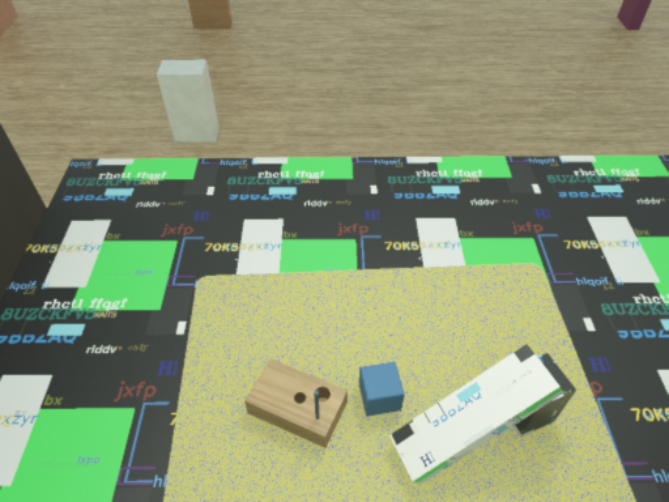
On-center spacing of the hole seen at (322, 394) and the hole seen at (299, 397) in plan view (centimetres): 2.5 cm
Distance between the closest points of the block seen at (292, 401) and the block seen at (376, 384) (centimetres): 1.8 cm
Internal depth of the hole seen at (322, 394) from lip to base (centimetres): 2.8 cm
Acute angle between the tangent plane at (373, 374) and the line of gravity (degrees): 90 degrees
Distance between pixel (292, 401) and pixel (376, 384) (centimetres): 9.7 cm
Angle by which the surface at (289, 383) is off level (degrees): 0 degrees
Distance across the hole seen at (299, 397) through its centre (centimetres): 1.4 cm
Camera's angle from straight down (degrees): 42 degrees
